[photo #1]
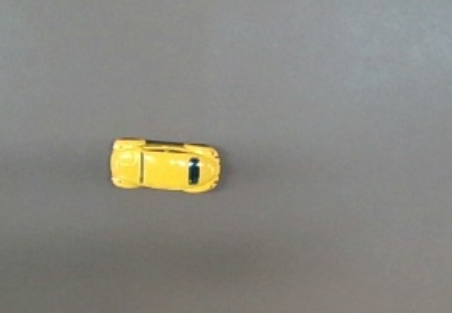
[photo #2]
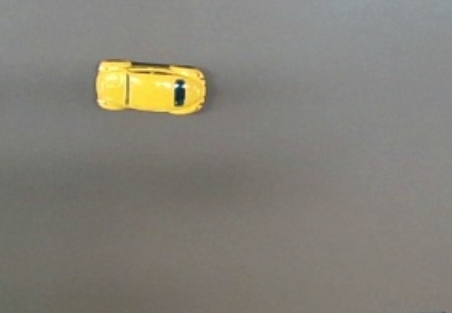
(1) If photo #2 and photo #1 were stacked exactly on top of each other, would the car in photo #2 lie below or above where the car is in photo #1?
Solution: Above.
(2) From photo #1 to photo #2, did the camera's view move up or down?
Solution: Down.
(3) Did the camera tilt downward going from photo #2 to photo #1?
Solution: No.
